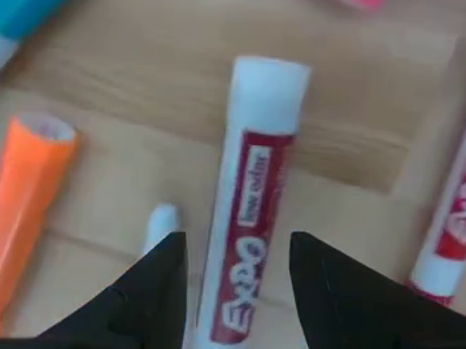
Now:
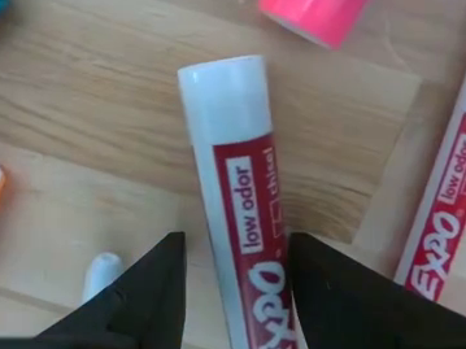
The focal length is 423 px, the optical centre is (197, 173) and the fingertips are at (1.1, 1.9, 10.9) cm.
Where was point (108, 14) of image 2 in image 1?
out of view
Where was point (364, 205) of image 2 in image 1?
[402, 158]
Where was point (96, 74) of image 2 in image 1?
[156, 43]
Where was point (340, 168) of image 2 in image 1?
[380, 124]
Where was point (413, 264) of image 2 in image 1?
[449, 212]
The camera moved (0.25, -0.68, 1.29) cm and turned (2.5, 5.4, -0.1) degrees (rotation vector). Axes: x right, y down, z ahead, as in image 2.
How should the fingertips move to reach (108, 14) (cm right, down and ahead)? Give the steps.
Same point in image 1: out of view, so can't triangulate
Estimated depth ≈ 9.7 cm
Right of the camera = (x - centre x) · depth / focal length = (108 - 197) · 9.7 / 423 = -2.0 cm
Down from the camera = (y - centre y) · depth / focal length = (14 - 173) · 9.7 / 423 = -3.6 cm
From the fingertips = (right, down, depth) - fingertips = (-2.0, -3.6, 9.7) - (1.1, 1.9, 10.9) = (-3.1, -5.5, -1.2) cm
Would the fingertips close on that exact spot? no
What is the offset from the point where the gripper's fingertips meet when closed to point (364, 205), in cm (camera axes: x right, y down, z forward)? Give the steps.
Same point in image 1: (402, 158)
Lens distortion: small
Without the rotation = (402, 158) rotated by (-2.5, -5.4, 0.1) degrees = (355, 177)
Parallax in y = 177 - 205 = -28 px
Pixels from centre = 177 - 173 = 4 px
Depth = (focal length · move down - pixels from centre · move ahead) / parallax = (423 · (-0.68) - 4 · 1.29) / (-28) = (-287.64 - 5.16) / (-28) = -292.8 / (-28) = 10.5 cm
Right of the camera = (x - centre x) · depth / focal length = (364 - 197) · 10.5 / 423 = 4.1 cm
Down from the camera = (y - centre y) · depth / focal length = (205 - 173) · 10.5 / 423 = 0.8 cm
From the fingertips = (right, down, depth) - fingertips = (4.1, 0.8, 10.5) - (1.1, 1.9, 10.9) = (3.0, -1.1, -0.4) cm
Would the fingertips close on that exact spot? maybe
